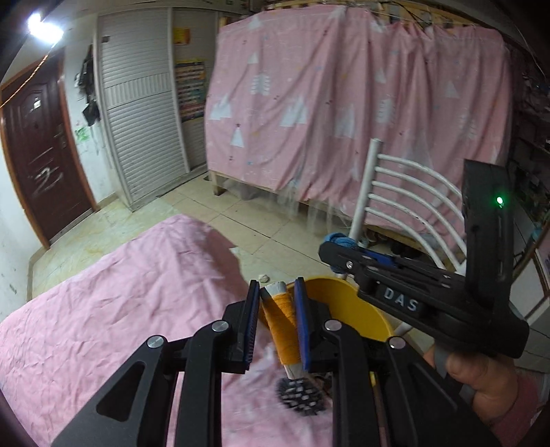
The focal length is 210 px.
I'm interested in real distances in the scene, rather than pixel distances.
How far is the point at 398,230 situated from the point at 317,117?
30.89 inches

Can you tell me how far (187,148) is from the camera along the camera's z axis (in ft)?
6.56

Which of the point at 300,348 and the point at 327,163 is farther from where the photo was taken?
the point at 327,163

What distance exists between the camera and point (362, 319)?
0.35m

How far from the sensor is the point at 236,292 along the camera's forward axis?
0.24 m

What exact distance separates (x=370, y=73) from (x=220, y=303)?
48.65 inches

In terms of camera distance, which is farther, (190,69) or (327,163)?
(190,69)

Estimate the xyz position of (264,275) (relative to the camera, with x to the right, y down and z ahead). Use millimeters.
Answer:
(-67, 235, 1181)

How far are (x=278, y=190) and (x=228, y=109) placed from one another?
2.339 ft

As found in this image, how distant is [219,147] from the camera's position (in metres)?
1.51

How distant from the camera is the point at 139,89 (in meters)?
1.22

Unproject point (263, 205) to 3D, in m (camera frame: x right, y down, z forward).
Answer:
(-0.099, -0.227, 1.674)

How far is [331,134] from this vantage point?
111.0 cm

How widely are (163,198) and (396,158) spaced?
2.04m

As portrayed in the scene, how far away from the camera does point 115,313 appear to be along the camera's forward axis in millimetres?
190

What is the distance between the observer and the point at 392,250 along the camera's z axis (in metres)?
1.29

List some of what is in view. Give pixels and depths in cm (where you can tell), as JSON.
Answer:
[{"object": "yellow bin", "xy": [353, 309], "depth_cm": 36.9}, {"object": "orange thread spool", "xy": [282, 326]}, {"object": "pink bedsheet", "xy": [120, 309], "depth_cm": 19.5}]
